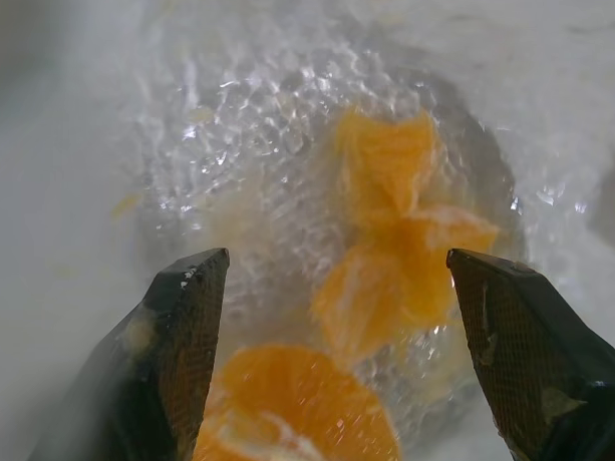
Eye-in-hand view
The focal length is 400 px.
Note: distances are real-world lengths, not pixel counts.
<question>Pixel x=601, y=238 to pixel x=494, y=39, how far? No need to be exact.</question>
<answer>Around 8 cm, point to point.</answer>
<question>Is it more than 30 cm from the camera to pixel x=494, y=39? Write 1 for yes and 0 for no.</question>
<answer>0</answer>
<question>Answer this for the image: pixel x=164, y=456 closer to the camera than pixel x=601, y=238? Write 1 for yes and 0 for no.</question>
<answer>1</answer>
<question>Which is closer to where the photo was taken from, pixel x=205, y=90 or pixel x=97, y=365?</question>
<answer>Pixel x=97, y=365 is in front.</answer>
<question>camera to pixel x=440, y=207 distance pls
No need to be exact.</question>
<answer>12 cm.</answer>
